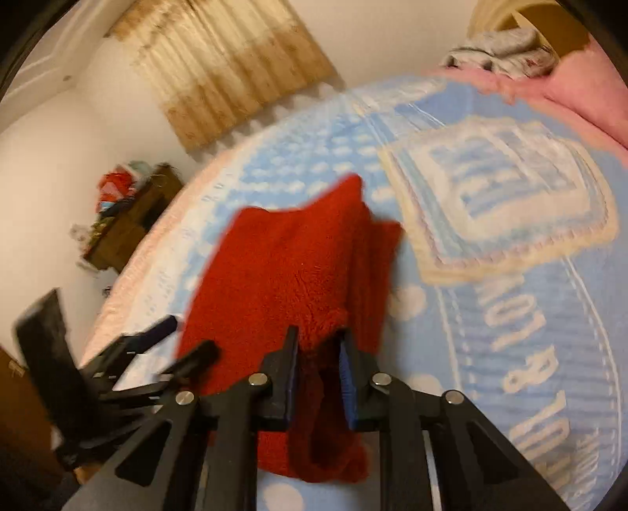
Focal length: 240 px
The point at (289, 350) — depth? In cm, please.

Around 9.4 cm.

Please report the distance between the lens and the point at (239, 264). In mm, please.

Around 237 mm.

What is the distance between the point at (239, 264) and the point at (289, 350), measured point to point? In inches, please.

It comes to 6.4 in.

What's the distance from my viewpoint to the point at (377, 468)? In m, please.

0.106 m.

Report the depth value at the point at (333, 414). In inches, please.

4.6 in from the camera.

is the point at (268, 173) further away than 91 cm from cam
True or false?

false

